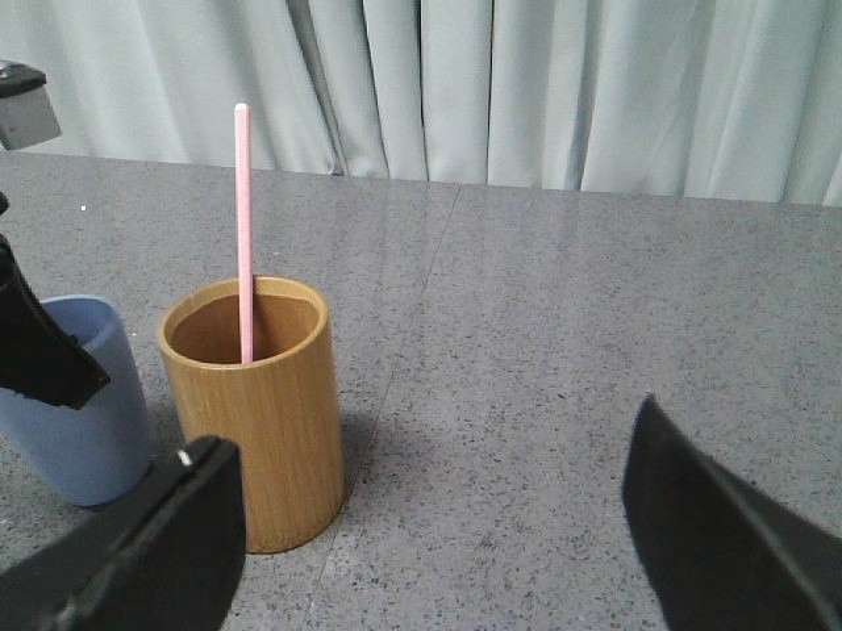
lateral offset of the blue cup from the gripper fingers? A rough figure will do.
0.18 meters to the left

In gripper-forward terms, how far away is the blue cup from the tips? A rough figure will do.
0.20 meters

